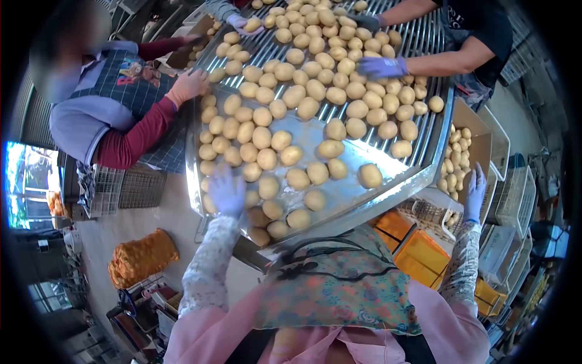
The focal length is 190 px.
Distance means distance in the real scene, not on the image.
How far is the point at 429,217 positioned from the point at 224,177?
1.004 meters

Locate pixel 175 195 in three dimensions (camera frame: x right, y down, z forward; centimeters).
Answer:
(-103.4, 16.4, 144.1)

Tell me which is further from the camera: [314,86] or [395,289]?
[314,86]

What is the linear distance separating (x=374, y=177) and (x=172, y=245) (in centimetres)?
168.2

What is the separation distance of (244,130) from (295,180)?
0.736 feet

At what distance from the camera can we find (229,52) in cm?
59.4

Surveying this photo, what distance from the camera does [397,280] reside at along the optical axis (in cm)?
22.8

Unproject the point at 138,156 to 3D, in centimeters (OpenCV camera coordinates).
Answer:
(-41.3, -5.6, 37.8)

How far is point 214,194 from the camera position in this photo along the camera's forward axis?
0.529 meters

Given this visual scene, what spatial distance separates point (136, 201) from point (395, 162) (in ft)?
5.756

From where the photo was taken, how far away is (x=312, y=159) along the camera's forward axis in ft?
1.886

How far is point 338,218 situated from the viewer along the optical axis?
1.685ft

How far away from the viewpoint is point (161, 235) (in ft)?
4.493

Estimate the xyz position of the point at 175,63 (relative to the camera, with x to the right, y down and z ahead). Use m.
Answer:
(-0.624, -0.613, 0.725)

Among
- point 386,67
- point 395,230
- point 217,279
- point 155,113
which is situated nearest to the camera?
point 217,279

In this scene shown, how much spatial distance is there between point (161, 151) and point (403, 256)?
4.559ft

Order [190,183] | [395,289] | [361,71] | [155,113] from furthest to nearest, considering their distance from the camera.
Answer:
[190,183]
[361,71]
[155,113]
[395,289]

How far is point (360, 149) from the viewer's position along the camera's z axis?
0.544 m

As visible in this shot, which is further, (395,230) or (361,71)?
(395,230)

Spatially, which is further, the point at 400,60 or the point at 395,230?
the point at 395,230

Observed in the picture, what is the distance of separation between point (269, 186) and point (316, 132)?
8.79 inches

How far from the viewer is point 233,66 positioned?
22.97 inches

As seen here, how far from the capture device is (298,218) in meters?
0.543
